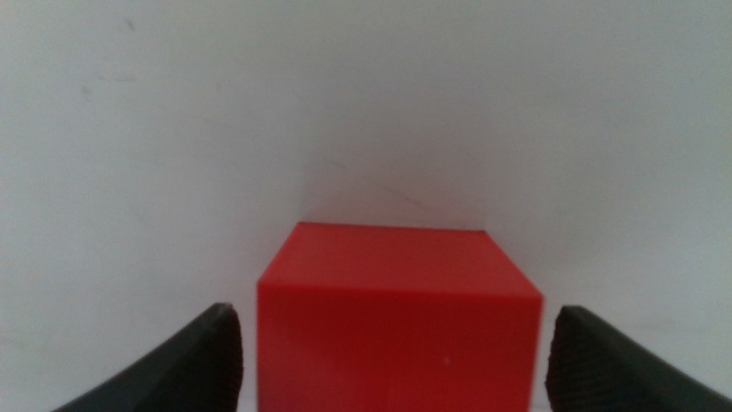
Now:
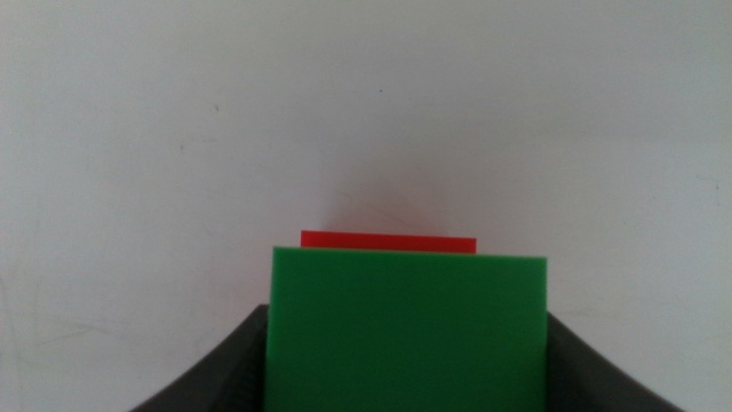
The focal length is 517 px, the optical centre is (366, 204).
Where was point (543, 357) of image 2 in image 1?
on the gripper
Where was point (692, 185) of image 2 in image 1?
out of view
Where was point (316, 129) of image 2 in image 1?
[290, 67]
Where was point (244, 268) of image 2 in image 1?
[197, 267]
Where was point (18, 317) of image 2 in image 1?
out of view
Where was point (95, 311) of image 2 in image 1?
[5, 319]
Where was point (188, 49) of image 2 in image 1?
out of view
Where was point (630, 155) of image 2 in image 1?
out of view
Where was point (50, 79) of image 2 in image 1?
out of view
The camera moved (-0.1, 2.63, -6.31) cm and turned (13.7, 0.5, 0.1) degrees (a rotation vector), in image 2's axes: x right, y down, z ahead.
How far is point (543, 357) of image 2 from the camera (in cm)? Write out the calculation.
In image 1: it moves with the camera, so can't triangulate
Depth by eye ≈ 9.7 cm
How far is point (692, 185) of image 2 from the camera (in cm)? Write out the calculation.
In image 1: out of view, so can't triangulate
Depth by eye ≈ 20.0 cm
